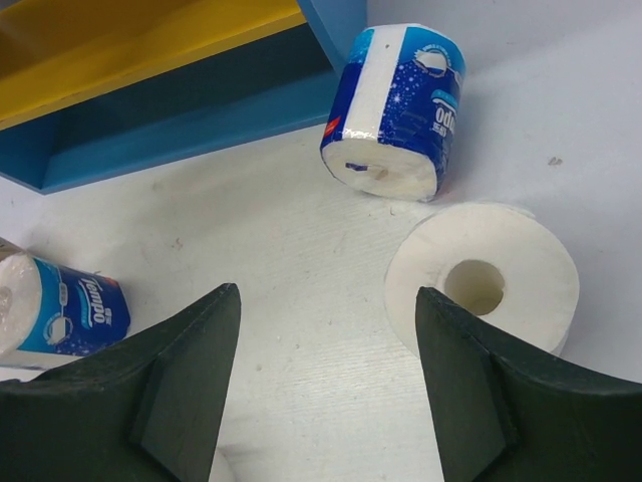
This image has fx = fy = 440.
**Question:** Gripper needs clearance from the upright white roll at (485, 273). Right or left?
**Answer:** Left.

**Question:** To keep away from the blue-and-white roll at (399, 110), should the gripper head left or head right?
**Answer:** Left.

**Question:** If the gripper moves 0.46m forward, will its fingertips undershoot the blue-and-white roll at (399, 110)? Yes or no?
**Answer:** No.

